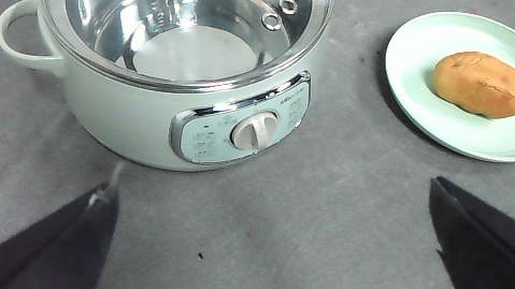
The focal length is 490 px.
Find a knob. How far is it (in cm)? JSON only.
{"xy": [253, 134], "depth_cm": 37.9}
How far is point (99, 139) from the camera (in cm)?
42.3
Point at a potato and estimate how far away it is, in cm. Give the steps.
Position in the image: (473, 81)
Opposite edges: (467, 111), (494, 57)
Apparent size = √((494 - 467)² + (111 - 57)²) = 60 px
Actual size ≈ 6.2 cm
Distance = focal length × actual size / apparent size = 490 × 6.2 / 60 = 50.6 cm
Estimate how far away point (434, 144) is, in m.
0.502
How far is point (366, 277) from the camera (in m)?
0.409
